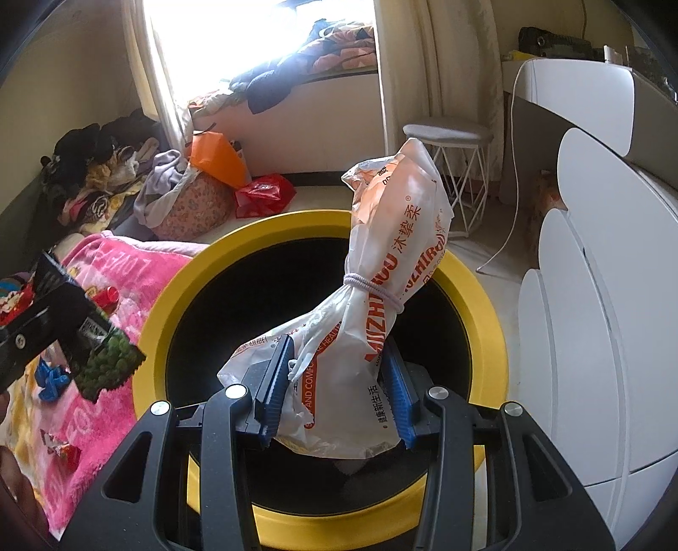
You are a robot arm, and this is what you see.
The distance between the camera and the white stool located at (449, 136) comes out to 71.1 centimeters.
Between the white stool located at (449, 136) and the white plastic bag located at (382, 293), the distance is 84.1 centimeters.
The camera is separated from the surface at (410, 442) by 6.5 centimeters.
From the viewpoint of this photo, the surface at (221, 321) is 23.7 centimeters away.
